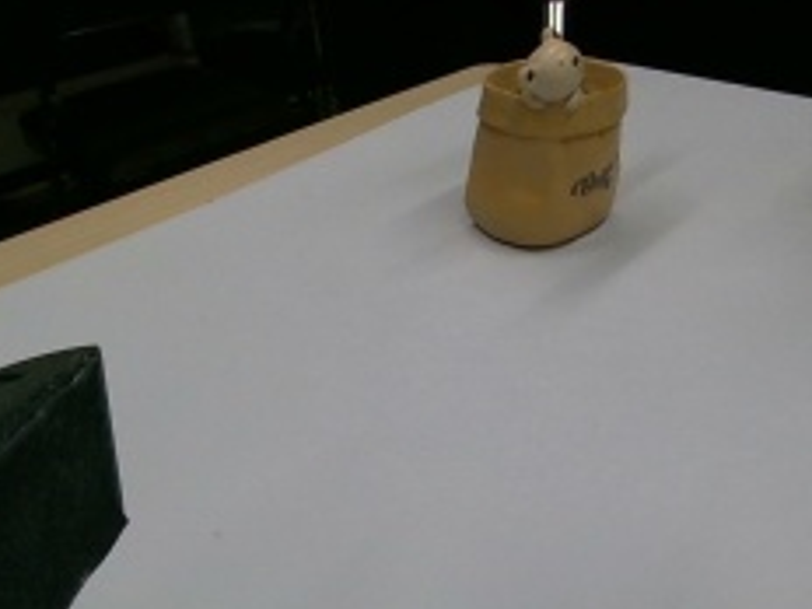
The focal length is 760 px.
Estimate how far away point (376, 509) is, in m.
0.262
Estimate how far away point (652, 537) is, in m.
0.247
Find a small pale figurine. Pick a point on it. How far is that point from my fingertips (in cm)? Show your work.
Where the fingertips would meet: pixel (502, 384), depth ≈ 11.2 cm
Small pale figurine: pixel (554, 64), depth ≈ 34.0 cm
Forward = object depth - fingertip depth = 34.0 - 11.2 = 22.8 cm
Right of the fingertips ≈ 4.4 cm
Down from the fingertips ≈ -14.0 cm
Total distance = √(forward² + right² + down²) = √(22.8² + 4.4² + (-14.0)²) = 27.1 cm
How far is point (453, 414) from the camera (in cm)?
30.0
